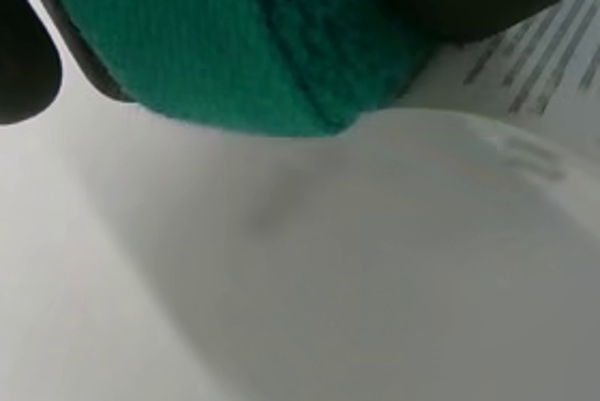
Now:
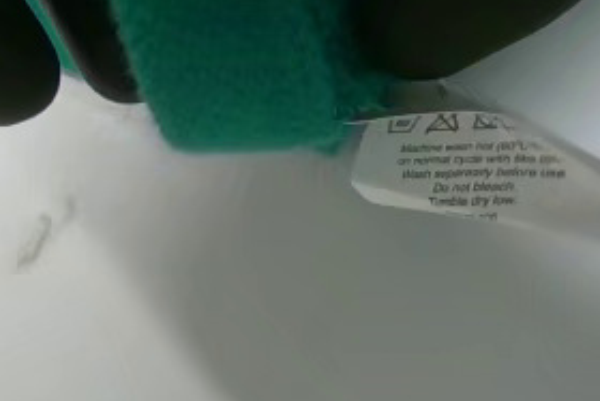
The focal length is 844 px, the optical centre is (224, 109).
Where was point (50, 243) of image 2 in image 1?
[297, 204]
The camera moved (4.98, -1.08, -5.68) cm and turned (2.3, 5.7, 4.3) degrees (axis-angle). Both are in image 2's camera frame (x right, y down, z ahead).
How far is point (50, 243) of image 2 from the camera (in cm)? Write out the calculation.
Match in image 1: (297, 204)
Lens distortion: small
With the camera's turn undone = (297, 204) rotated by (-2.3, -5.7, -4.3) degrees = (221, 235)
Disparity in x = 221 − 50 = 171 px
Pixels from centre = 221 − 224 = -3 px
Depth = (focal length × move right − pixels from centre × move ahead) ÷ disparity = (844 × 4.98 − (-3) × (-5.68)) ÷ 171 = (4203.12 − 17.04) ÷ 171 = 4186.08 ÷ 171 = 24.5 cm
